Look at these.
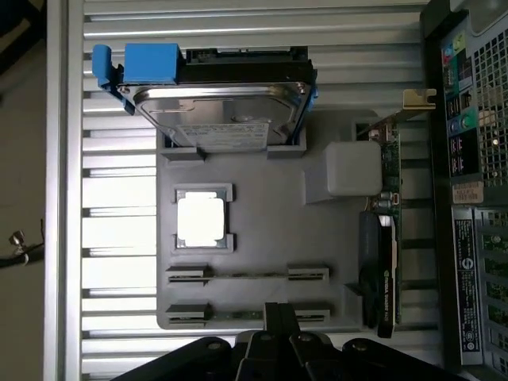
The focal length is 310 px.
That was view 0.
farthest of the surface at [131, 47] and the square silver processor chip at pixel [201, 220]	the square silver processor chip at pixel [201, 220]
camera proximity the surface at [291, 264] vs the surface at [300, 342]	the surface at [300, 342]
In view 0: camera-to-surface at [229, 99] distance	165 mm
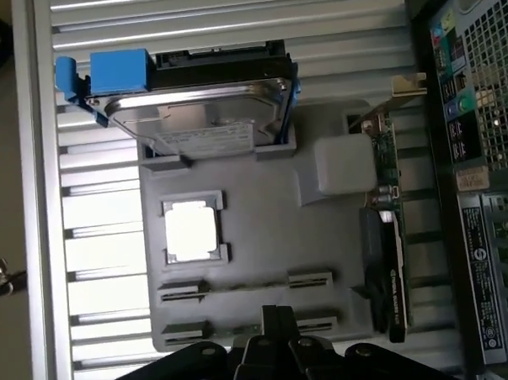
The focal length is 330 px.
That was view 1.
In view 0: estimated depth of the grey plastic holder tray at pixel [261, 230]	298 mm
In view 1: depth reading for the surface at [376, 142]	243 mm
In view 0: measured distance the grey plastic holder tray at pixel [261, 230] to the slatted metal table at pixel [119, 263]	143 mm
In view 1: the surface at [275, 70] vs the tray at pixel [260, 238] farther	the tray at pixel [260, 238]
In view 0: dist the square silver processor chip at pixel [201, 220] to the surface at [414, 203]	209 mm
